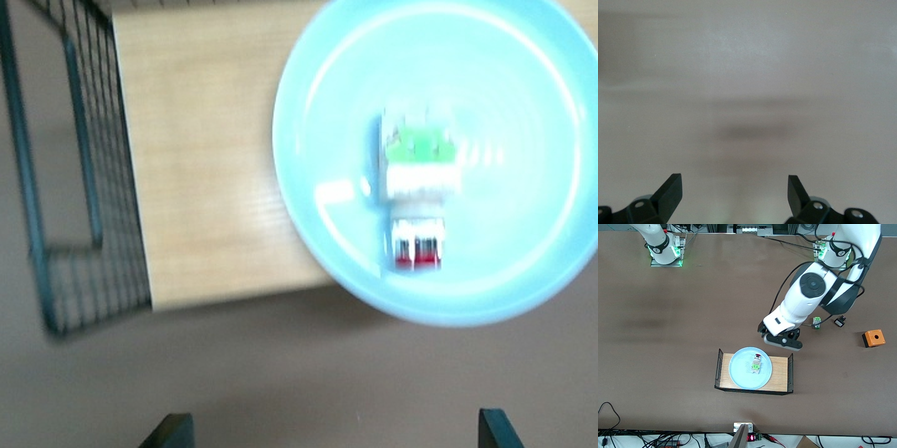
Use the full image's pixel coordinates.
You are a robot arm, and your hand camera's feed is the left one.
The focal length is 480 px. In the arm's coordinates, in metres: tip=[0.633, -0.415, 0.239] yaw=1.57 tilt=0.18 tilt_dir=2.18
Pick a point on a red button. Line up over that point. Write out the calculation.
Red button: at (419, 252)
Going straight down, the gripper lands at: (315, 316)
Gap right in the picture ≈ 0.045 m
Gap up in the picture ≈ 0.056 m
Picture right, in the arm's axes = (cos(yaw), sin(yaw)) = (cos(1.57), sin(1.57)) = (0.001, 1.000)
Picture up, in the arm's axes = (-sin(yaw), cos(yaw)) = (-1.000, 0.001)
Move = gap right * picture right + gap up * picture up = 0.045 * (0.001, 1.000) + 0.056 * (-1.000, 0.001) = (-0.056, 0.045) m
Goal = tip + move = (0.633, -0.415) + (-0.056, 0.045) = (0.577, -0.370) m
Length of the move = sqrt((-0.056)^2 + 0.045^2) = 0.072 m
Lined up to begin with (within 0.02 m)? 0.072 >= 0.02, so no
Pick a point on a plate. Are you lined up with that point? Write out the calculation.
Plate: at (329, 122)
Going straight down, the gripper lands at: (315, 316)
Gap right in the picture ≈ 0.004 m
Gap up in the picture ≈ 0.123 m
Picture right, in the arm's axes = (cos(yaw), sin(yaw)) = (cos(1.57), sin(1.57)) = (0.001, 1.000)
Picture up, in the arm's axes = (-sin(yaw), cos(yaw)) = (-1.000, 0.001)
Move = gap right * picture right + gap up * picture up = 0.004 * (0.001, 1.000) + 0.123 * (-1.000, 0.001) = (-0.123, 0.004) m
Goal = tip + move = (0.633, -0.415) + (-0.123, 0.004) = (0.510, -0.411) m
Length of the move = sqrt((-0.123)^2 + 0.004^2) = 0.123 m
Lined up (within 0.02 m)? 0.123 >= 0.02, so no
